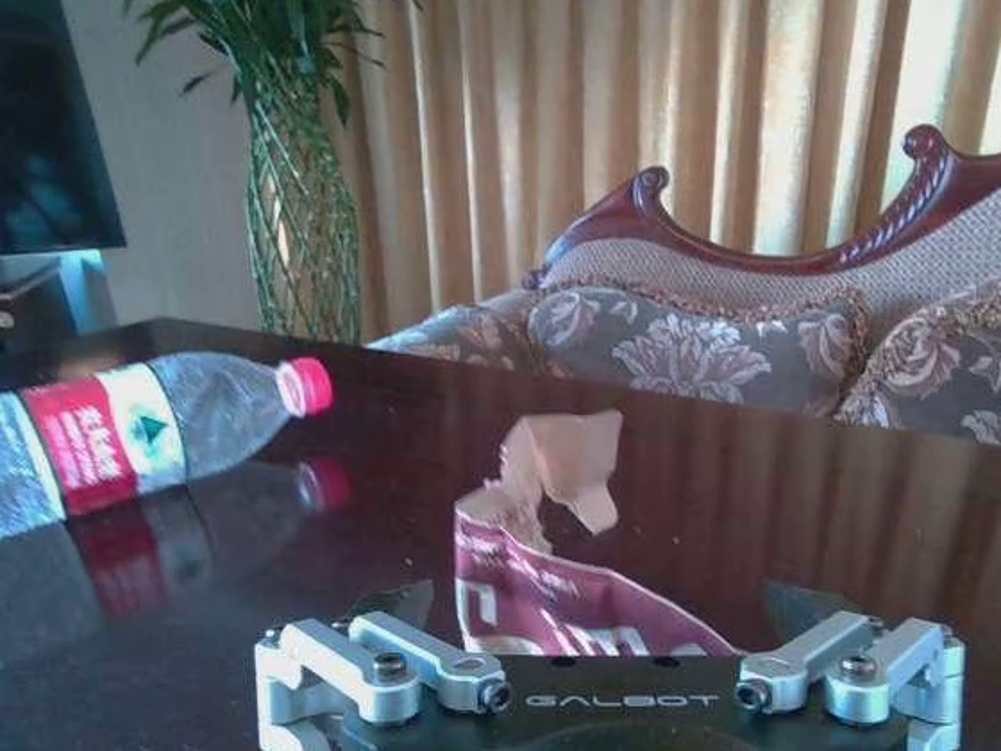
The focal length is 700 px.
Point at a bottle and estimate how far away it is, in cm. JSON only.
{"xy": [113, 437], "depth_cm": 33.0}
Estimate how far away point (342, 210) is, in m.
1.996
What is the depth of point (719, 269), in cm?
157.6
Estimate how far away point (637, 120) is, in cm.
212.3
